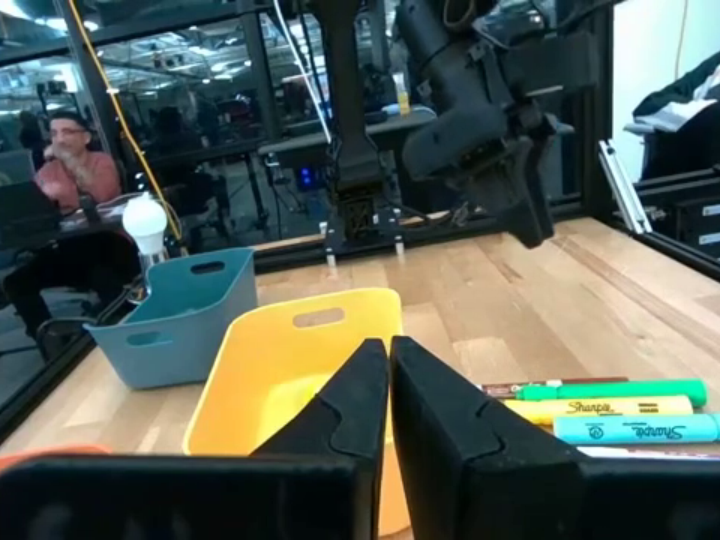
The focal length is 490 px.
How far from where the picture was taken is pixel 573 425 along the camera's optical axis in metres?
0.32

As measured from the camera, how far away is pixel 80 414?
1.517 feet

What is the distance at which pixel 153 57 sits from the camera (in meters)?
3.28

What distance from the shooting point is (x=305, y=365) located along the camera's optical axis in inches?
17.59

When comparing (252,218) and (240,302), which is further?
(252,218)

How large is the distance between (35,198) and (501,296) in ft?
7.38

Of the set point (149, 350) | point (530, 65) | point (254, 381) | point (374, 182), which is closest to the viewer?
point (530, 65)

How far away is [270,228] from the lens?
11.794ft

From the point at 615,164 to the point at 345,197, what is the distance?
39.3 centimetres

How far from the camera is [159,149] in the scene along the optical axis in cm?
340.4

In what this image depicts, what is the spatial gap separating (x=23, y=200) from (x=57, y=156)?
0.45 metres

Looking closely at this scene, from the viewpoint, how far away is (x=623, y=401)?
32.9 centimetres

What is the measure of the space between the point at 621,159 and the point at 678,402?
1.662ft

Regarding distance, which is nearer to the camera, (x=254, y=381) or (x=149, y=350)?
(x=254, y=381)

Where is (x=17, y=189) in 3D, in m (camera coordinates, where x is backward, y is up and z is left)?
(-2.082, 0.355, 1.516)

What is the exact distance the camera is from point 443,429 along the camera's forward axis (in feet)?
0.22

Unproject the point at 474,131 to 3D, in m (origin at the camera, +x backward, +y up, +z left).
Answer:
(-0.316, 0.089, -0.074)

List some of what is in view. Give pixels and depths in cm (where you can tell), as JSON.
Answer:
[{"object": "yellow bin", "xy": [296, 360], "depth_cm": 44.4}, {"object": "teal bin", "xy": [174, 314]}]
